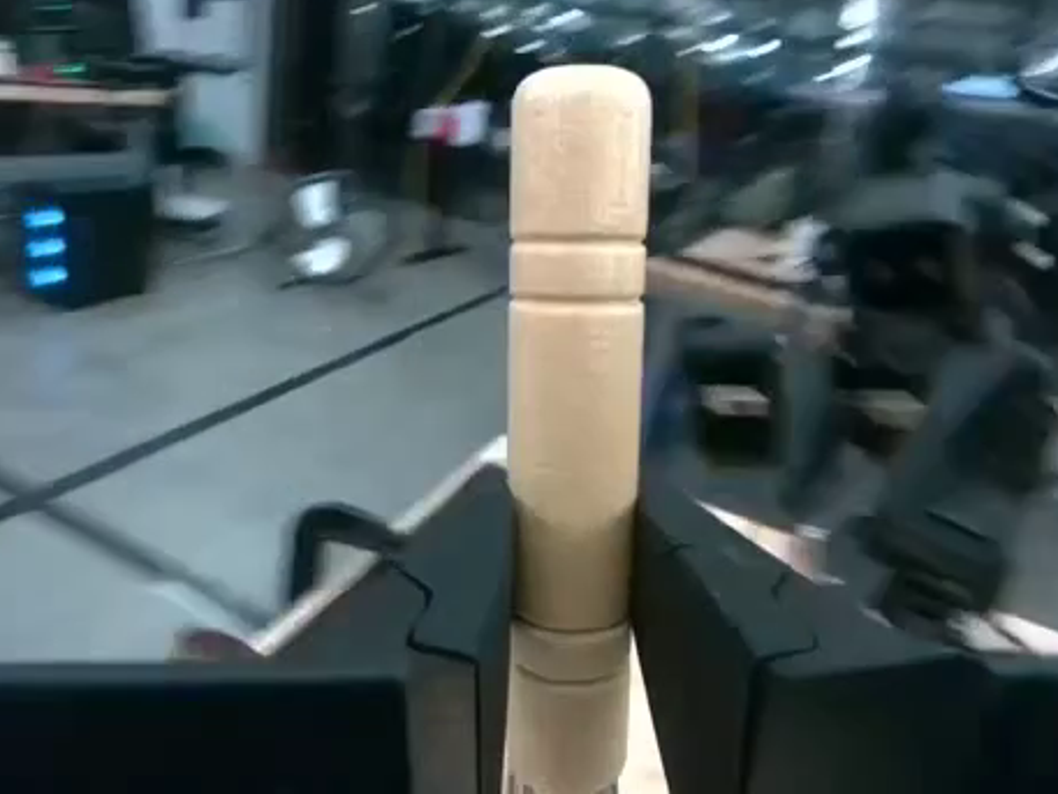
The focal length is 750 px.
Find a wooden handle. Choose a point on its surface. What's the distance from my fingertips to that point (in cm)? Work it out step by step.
Where the fingertips would meet: pixel (573, 517), depth ≈ 11.0 cm
Wooden handle: pixel (582, 103), depth ≈ 8.9 cm
Forward = object depth − fingertip depth = 8.9 − 11.0 = -2.1 cm
Right of the fingertips ≈ -0.1 cm
Down from the fingertips ≈ -5.3 cm
Total distance = √(forward² + right² + down²) = √((-2.1)² + (-0.1)² + (-5.3)²) = 5.7 cm
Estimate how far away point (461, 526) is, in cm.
8.6
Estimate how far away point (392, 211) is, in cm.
483.5
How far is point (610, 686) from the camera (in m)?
0.101
